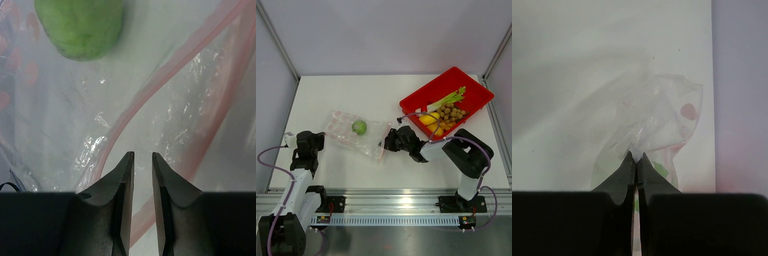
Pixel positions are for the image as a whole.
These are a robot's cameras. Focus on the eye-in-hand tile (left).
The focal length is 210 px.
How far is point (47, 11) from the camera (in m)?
0.16
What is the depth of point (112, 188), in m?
0.08
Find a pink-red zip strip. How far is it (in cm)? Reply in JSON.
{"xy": [185, 58], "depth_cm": 15.2}
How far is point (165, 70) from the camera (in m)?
0.17
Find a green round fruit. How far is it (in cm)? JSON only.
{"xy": [81, 27], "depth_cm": 16.5}
